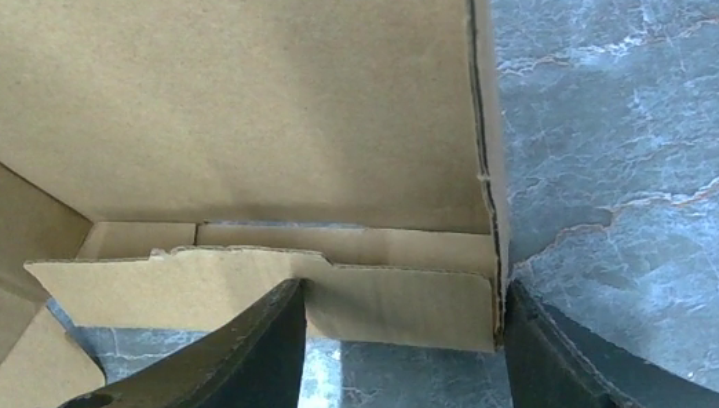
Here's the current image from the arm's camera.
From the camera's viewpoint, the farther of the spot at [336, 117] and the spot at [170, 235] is the spot at [170, 235].
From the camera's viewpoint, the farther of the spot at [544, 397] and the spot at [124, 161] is the spot at [124, 161].
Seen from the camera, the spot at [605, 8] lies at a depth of 16.8 cm.
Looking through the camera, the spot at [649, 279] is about 14.6 cm away.
